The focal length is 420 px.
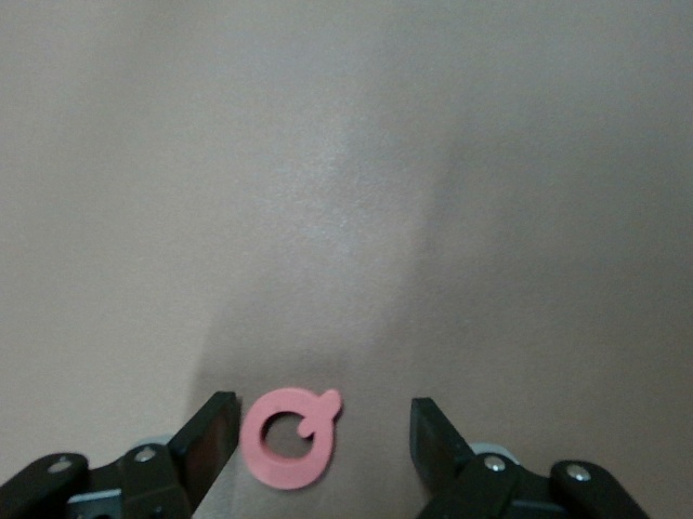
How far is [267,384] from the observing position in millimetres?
151

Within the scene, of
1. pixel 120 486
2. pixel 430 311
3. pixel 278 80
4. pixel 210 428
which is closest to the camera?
pixel 120 486

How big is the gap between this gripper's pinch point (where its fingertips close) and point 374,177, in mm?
98

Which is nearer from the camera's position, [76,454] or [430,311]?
[76,454]

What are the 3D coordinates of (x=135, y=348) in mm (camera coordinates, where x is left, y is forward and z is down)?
(80, 156, 32)

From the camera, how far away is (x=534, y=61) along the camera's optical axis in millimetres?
171

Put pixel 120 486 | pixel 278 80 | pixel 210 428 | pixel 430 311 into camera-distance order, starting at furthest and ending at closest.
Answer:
pixel 278 80, pixel 430 311, pixel 210 428, pixel 120 486

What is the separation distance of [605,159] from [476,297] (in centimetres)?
7.5

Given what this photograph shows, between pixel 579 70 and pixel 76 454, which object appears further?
pixel 579 70

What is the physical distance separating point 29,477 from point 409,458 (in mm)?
107

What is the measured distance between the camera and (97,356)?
15.7 centimetres

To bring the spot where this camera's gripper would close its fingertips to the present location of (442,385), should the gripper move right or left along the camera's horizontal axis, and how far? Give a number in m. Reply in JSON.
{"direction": "right", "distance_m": 0.043}

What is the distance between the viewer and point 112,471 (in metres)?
0.11

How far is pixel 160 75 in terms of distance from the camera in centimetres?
18.0

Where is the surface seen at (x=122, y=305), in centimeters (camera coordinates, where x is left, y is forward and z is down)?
(8.7, 16.0, 1.6)

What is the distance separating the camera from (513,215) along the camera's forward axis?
159 millimetres

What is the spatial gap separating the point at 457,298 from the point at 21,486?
0.13m

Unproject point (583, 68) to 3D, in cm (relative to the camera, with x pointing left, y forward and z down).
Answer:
(-9.5, 17.0, -8.0)

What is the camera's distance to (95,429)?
0.496 ft

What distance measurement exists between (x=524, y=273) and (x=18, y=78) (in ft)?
0.75

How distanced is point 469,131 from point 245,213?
9.5 cm

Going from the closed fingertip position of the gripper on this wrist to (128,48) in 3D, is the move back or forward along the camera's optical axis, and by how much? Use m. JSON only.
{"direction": "forward", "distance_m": 0.020}

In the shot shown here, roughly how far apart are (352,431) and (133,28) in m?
0.20

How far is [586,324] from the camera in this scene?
0.488 feet

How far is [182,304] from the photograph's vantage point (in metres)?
0.16

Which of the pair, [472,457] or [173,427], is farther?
[173,427]

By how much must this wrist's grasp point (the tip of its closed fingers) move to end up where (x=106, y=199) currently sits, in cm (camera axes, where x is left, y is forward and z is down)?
(8.9, 0.5, -8.9)
